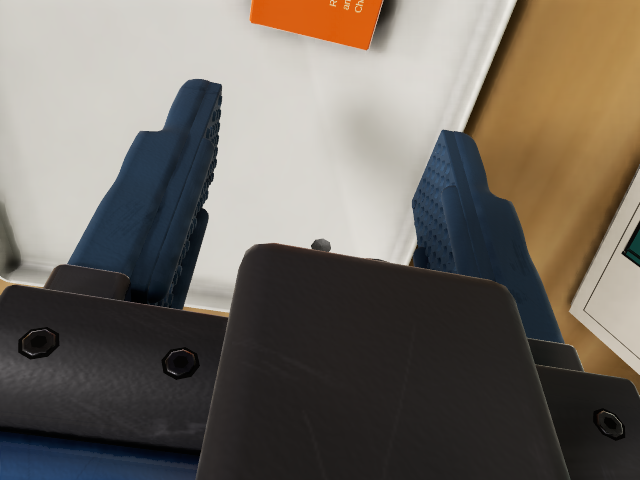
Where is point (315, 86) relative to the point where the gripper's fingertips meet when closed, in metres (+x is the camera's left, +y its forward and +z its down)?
(0.003, 0.061, -0.036)

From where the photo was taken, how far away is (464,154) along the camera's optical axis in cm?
14.0

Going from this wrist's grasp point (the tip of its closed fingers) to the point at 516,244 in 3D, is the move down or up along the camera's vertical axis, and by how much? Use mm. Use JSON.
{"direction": "down", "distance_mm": 29}

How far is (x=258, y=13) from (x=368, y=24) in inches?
1.55

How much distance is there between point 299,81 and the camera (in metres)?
0.216

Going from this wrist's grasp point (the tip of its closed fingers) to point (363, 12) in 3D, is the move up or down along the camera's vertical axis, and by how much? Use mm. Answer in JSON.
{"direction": "up", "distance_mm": 53}

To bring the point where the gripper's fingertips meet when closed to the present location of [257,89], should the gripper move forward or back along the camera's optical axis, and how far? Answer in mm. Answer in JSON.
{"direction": "forward", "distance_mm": 63}

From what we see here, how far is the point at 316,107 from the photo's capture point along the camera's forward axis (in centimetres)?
22.4

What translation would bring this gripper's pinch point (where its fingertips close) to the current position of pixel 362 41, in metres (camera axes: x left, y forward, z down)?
(-0.014, 0.036, -0.045)

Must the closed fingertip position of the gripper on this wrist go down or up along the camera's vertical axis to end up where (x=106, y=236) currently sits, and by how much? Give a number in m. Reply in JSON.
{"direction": "down", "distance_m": 0.027}

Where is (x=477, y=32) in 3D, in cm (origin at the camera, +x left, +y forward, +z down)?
(-6.0, 19.9, -7.9)

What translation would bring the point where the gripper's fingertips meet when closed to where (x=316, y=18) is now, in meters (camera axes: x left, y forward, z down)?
(0.003, 0.031, -0.051)

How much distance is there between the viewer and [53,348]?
6.6 cm

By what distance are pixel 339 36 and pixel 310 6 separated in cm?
1.5

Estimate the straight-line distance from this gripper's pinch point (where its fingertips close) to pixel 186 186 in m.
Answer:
0.057

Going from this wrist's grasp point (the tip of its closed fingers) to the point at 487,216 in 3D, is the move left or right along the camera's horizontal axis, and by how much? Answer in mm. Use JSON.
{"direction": "right", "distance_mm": 38}

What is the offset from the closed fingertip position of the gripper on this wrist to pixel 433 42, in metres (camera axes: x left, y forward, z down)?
(-0.043, 0.047, -0.049)

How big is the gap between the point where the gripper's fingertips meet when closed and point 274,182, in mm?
99

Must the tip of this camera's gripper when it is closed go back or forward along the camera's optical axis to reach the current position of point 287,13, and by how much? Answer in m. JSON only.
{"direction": "forward", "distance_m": 0.030}
